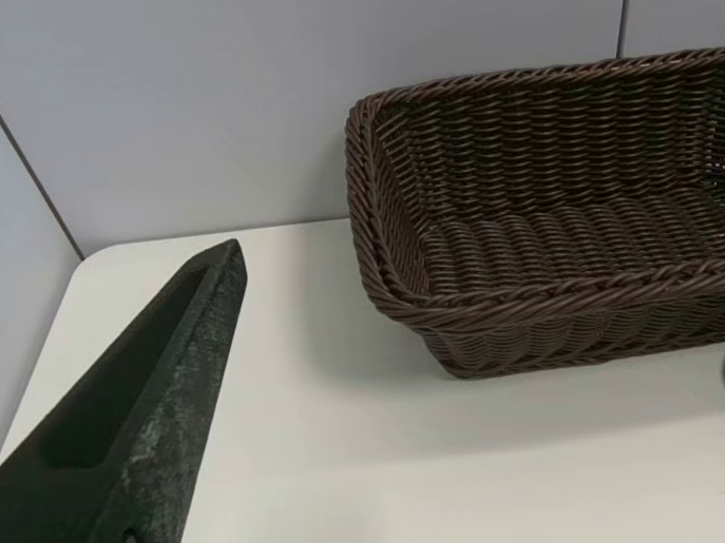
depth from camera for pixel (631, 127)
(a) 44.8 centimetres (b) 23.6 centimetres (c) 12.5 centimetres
a
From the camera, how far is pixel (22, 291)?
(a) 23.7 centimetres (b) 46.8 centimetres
b
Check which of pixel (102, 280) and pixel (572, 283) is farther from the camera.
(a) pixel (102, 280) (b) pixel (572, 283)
a
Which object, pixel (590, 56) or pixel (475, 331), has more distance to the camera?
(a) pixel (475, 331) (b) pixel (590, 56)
b
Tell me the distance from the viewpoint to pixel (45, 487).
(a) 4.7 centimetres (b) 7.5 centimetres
b
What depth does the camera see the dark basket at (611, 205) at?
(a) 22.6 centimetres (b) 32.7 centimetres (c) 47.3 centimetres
c
